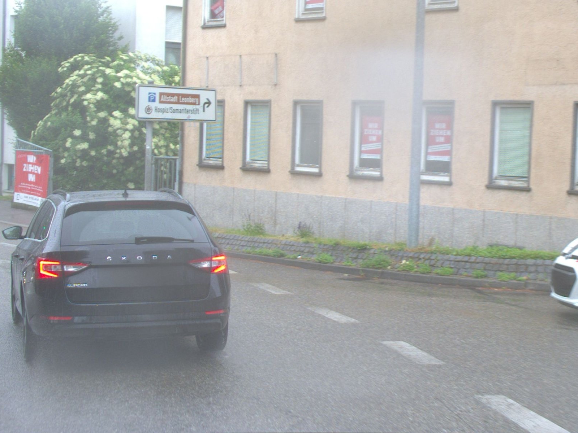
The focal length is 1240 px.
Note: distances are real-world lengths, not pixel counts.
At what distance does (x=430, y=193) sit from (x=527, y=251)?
228 centimetres

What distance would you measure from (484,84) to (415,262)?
5.10 metres

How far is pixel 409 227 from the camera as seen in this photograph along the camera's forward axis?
2370 cm

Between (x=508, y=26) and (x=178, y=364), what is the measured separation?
44.3ft

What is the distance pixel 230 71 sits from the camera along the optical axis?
91.4 ft

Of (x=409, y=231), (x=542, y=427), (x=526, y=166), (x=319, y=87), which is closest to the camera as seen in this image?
(x=542, y=427)

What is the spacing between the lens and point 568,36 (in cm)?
2071

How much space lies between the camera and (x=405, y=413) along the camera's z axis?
8444 millimetres

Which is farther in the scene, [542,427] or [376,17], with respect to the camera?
[376,17]

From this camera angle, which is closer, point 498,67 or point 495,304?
point 495,304

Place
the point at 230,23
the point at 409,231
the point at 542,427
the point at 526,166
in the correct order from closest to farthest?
the point at 542,427
the point at 526,166
the point at 409,231
the point at 230,23

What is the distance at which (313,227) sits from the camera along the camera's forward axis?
23.0 meters

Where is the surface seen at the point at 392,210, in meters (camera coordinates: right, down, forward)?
(2.00, -0.12, 23.92)

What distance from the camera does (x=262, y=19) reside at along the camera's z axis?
2699cm

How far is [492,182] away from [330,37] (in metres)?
5.26

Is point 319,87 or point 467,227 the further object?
point 319,87

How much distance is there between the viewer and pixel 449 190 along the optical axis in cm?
2284

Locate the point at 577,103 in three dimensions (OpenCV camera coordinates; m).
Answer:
(4.82, -1.89, 20.62)

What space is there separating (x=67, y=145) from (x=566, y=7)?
20565 millimetres

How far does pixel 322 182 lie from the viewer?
25.6 meters

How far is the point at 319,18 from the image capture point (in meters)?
25.5

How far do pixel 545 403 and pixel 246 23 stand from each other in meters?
19.6

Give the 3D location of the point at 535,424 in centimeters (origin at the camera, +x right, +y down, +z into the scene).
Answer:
(161, 135, 806)
